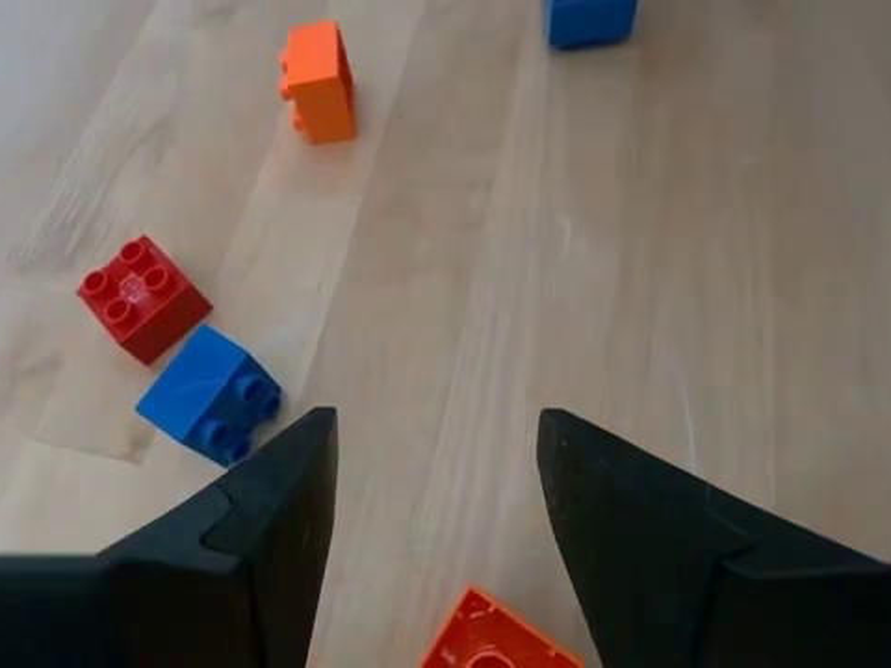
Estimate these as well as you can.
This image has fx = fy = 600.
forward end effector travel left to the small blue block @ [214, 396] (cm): 5.7
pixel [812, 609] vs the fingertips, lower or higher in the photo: lower
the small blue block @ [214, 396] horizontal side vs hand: left
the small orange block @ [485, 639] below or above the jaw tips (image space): below
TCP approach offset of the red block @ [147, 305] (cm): 9.7
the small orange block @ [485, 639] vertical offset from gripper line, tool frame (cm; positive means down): +5.8
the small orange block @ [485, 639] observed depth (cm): 14.0
